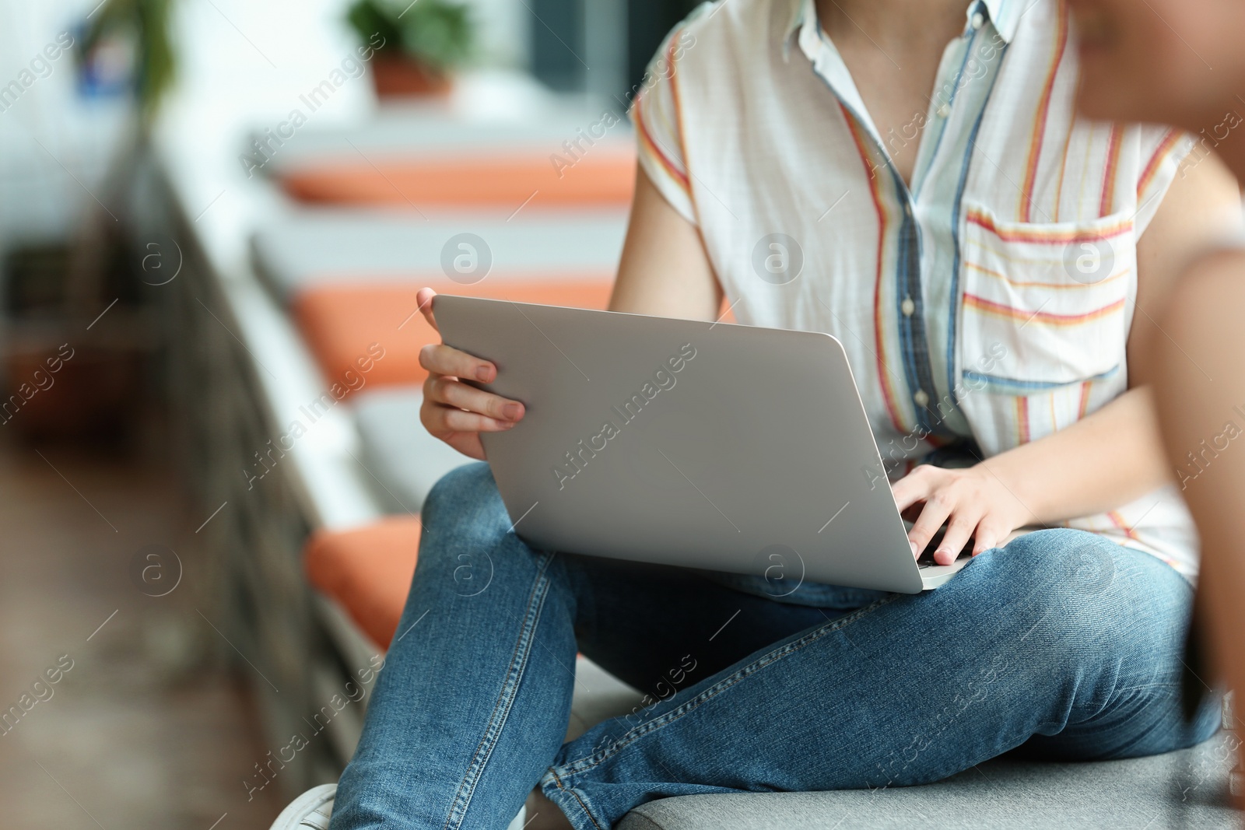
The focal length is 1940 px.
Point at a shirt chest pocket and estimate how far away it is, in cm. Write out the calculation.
Location: (1045, 301)
Opposite edges: (968, 383), (1127, 214)
Apparent size = √((1127 - 968)² + (383 - 214)²) = 232 px
Real size ≈ 15.7 cm
Depth = focal length · real size / apparent size = 1940 · 15.7 / 232 = 131.3 cm
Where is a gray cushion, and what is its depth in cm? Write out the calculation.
Location: (426, 239)
Opposite edges: (254, 254), (620, 239)
Apparent size = √((620 - 254)² + (254 - 239)²) = 366 px
Real size ≈ 47.5 cm
Depth = focal length · real size / apparent size = 1940 · 47.5 / 366 = 251.8 cm
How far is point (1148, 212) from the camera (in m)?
1.294
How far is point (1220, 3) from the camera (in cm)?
89.2
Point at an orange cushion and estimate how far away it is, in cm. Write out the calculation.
Location: (472, 180)
Opposite edges: (283, 186), (634, 178)
Apparent size = √((634 - 283)² + (186 - 178)²) = 351 px
Real size ≈ 52.2 cm
Depth = focal length · real size / apparent size = 1940 · 52.2 / 351 = 288.5 cm
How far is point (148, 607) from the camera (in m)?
2.562
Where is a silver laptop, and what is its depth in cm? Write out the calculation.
Location: (688, 444)
Opposite edges: (441, 332), (964, 560)
Apparent size = √((964 - 441)² + (560 - 332)²) = 571 px
Real size ≈ 34.7 cm
Depth = focal length · real size / apparent size = 1940 · 34.7 / 571 = 117.9 cm
